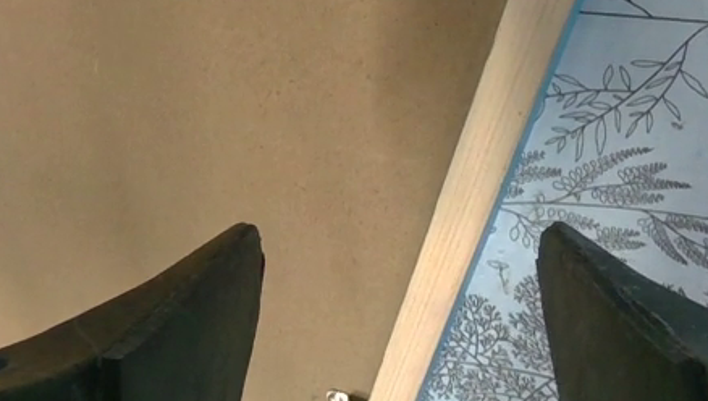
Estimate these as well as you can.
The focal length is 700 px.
Query: What's nearer the camera in this picture, the spot at pixel [430, 73] or the spot at pixel [134, 10]?
Result: The spot at pixel [430, 73].
Query: I'm wondering how far the spot at pixel [134, 10] is from the spot at pixel [231, 207].
Result: Around 2.8 inches.
Query: Estimate the true distance between the spot at pixel [91, 86] and the spot at pixel [136, 256].
Result: Around 2.7 inches.
